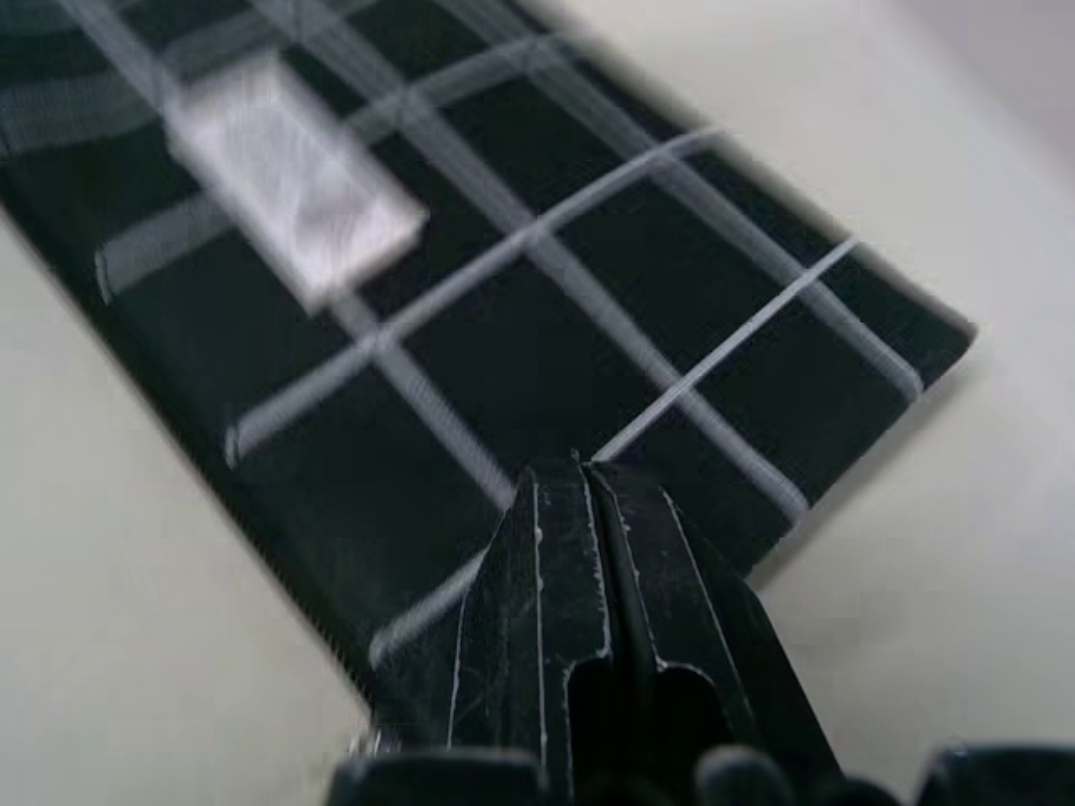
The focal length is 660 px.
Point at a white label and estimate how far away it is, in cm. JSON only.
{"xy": [330, 219], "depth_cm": 12.5}
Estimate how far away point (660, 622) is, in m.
0.061
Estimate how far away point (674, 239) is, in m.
0.132
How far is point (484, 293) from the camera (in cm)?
12.2
